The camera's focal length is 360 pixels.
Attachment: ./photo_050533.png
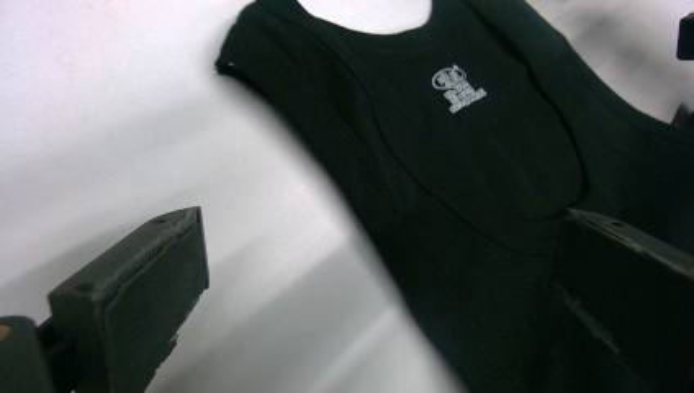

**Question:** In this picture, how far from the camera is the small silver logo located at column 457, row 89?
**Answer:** It's roughly 7.1 inches from the lens.

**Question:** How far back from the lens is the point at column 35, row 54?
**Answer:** It's roughly 4.7 inches from the lens.

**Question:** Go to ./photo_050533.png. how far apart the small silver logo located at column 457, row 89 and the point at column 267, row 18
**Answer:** It comes to 3.8 inches.

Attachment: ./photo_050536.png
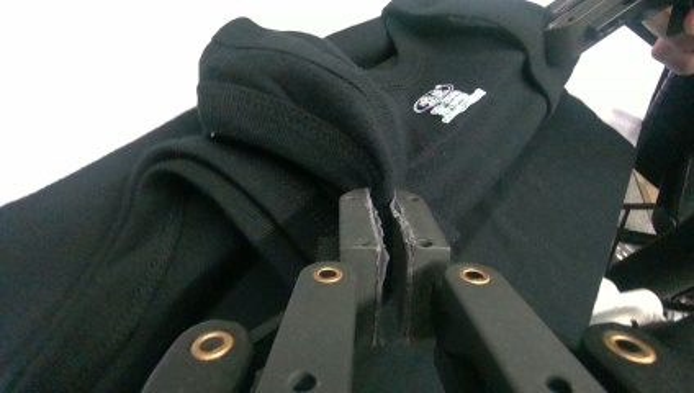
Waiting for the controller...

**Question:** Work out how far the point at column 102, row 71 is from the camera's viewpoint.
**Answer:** Looks like 6.2 inches.

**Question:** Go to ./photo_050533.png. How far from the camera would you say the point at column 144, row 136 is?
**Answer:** Roughly 4.8 inches from the viewpoint.

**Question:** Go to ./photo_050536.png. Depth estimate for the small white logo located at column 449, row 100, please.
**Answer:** Looks like 6.6 inches.

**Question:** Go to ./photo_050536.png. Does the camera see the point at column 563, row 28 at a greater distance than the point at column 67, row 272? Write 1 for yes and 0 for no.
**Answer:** 1

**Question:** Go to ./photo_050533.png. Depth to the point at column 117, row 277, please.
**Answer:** 2.2 inches from the camera.

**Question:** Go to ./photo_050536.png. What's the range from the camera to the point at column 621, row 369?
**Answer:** About 2.0 inches.

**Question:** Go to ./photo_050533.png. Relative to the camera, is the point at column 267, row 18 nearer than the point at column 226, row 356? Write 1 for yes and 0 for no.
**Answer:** 0

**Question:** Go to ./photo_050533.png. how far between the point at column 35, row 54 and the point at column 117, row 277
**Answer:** Approximately 4.4 inches.

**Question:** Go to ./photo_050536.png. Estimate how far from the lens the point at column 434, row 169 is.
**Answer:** Around 5.7 inches.

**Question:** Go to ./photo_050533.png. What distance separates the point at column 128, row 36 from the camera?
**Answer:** I'd say 5.3 inches.

